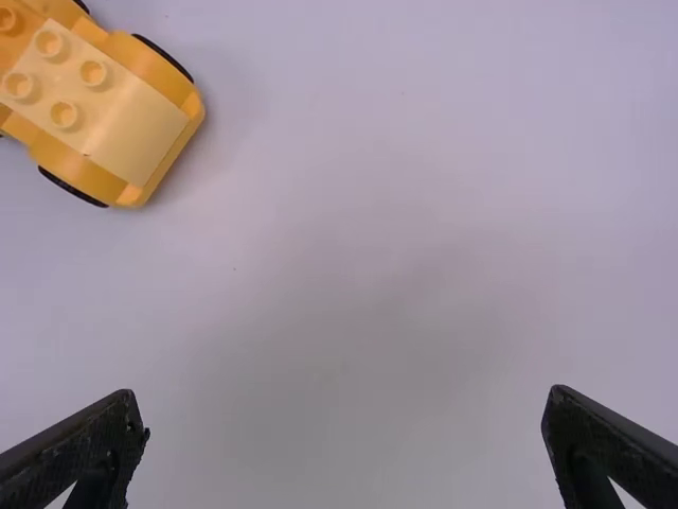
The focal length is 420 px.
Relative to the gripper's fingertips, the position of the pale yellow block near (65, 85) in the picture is higher.
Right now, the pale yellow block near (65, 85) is 0.132m from the gripper tips.
